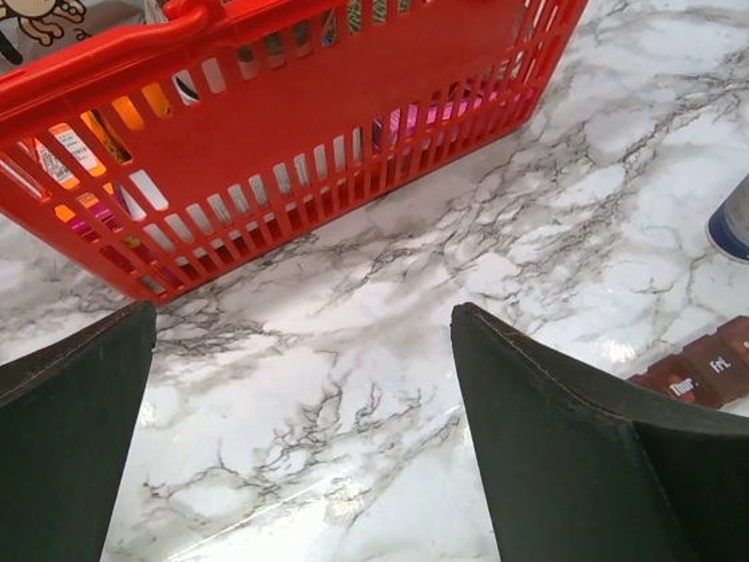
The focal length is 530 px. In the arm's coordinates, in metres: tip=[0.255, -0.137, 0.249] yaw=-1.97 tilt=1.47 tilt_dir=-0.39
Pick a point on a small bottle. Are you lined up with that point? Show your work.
Small bottle: pixel (720, 233)
Spot straight below the gripper: (354, 476)
Offset right in the picture ≈ 0.280 m
Offset up in the picture ≈ 0.159 m
Picture right, in the arm's axes = (cos(yaw), sin(yaw)) = (cos(-1.97), sin(-1.97)) = (-0.389, -0.921)
Picture up, in the arm's axes = (-sin(yaw), cos(yaw)) = (0.921, -0.389)
Move = offset right * picture right + offset up * picture up = 0.280 * (-0.389, -0.921) + 0.159 * (0.921, -0.389) = (0.038, -0.320) m
Goal = tip + move = (0.255, -0.137) + (0.038, -0.320) = (0.293, -0.457) m
Length of the move = sqrt(0.038^2 + (-0.320)^2) = 0.322 m
Lined up (within 0.02 m)? 0.322 >= 0.02, so no
